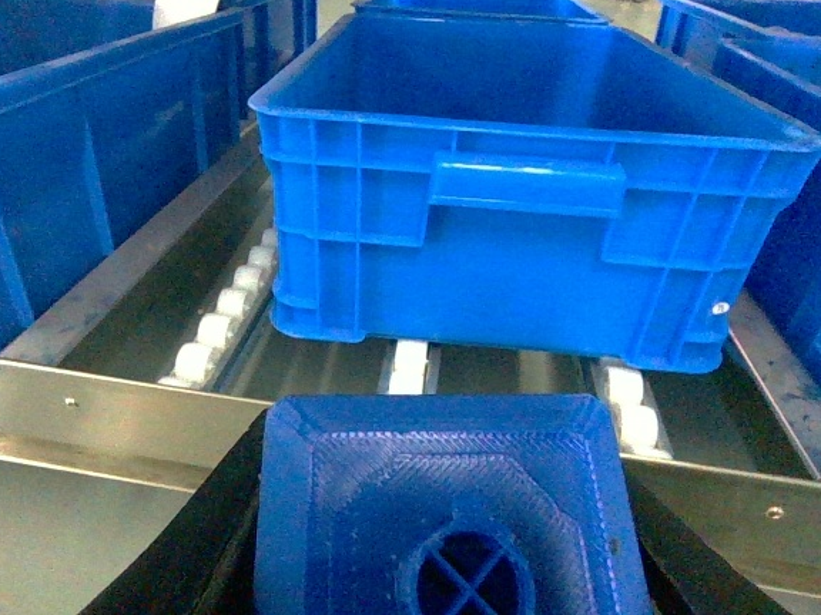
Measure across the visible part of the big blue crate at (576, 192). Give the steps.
Actual size ~ 29.5 cm
Endpoints: (268, 165), (779, 211)
Apparent size = sqrt((779 - 268)**2 + (211 - 165)**2) = 513 px
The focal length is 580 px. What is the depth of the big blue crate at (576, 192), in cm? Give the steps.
Distance from the camera = focal length * actual size / apparent size = 580 * 29.5 / 513 = 33.4 cm
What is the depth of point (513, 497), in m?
0.06
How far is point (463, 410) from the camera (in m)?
0.07
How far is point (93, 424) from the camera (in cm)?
35.8
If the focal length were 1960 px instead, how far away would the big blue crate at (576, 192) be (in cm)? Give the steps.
Distance from the camera = focal length * actual size / apparent size = 1960 * 29.5 / 513 = 112.7 cm
